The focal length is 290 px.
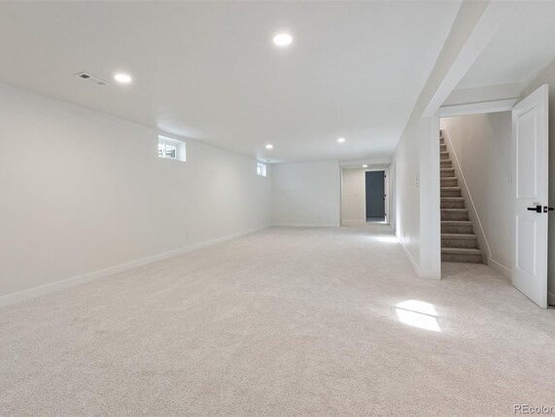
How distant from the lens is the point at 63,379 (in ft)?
5.34

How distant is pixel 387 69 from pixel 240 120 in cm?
243

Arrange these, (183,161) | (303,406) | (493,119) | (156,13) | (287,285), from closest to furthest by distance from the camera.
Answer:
(303,406) < (156,13) < (287,285) < (493,119) < (183,161)

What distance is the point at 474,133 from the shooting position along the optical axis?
4891 millimetres

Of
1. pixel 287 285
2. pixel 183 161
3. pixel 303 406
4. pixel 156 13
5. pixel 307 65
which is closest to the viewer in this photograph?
pixel 303 406

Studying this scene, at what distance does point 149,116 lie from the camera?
4.22 meters

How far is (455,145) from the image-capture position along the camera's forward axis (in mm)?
5904

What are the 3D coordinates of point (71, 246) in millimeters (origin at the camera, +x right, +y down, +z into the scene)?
(-2603, 476, 3491)

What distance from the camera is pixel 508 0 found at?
146 cm

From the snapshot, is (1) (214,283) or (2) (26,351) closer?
(2) (26,351)

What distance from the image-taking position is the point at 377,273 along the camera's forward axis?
3.97 metres

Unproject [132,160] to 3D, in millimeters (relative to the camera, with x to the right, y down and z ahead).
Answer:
(-2322, -770, 4456)

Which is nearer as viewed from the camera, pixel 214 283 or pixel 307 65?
pixel 307 65

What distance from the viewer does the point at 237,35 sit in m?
2.17

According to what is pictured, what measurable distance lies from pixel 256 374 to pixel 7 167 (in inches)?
128

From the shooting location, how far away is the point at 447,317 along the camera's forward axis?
8.34 ft

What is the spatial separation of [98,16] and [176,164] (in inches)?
145

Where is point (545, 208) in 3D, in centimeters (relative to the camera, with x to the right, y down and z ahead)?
(241, 0, 270)

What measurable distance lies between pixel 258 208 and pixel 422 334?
24.0ft

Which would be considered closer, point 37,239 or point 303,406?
point 303,406

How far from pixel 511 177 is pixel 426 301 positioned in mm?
1999

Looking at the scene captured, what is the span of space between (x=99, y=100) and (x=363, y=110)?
354 cm

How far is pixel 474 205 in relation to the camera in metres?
5.02
